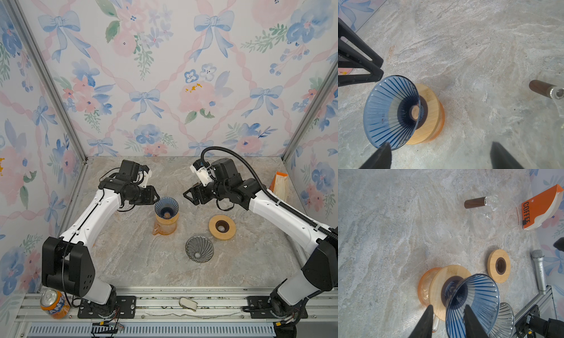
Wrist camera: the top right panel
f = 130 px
**Question:** State the distance between the gripper fingertips and the dripper at pixel <391, 113>. Answer in mm. Return JSON.
**Answer:** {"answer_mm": 157}

